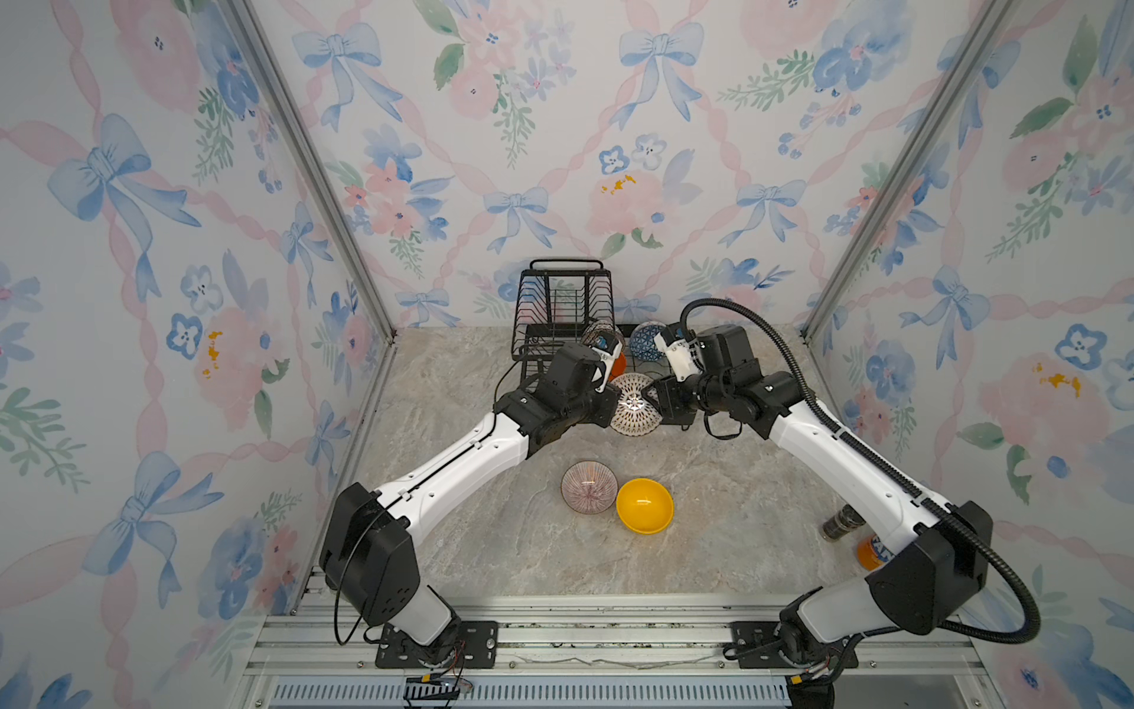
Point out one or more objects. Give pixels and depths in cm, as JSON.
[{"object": "yellow plastic bowl", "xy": [645, 505], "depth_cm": 87.9}]
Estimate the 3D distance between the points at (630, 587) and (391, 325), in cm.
92.0
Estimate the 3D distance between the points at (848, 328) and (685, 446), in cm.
53.5
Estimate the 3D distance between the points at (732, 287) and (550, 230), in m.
0.500
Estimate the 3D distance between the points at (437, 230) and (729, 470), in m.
0.859
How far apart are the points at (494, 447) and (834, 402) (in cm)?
98.8
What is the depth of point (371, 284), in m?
1.119
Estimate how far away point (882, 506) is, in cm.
45.3
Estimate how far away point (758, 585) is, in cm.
81.9
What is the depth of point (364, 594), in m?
0.441
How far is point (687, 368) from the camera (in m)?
0.713
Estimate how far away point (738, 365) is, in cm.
60.5
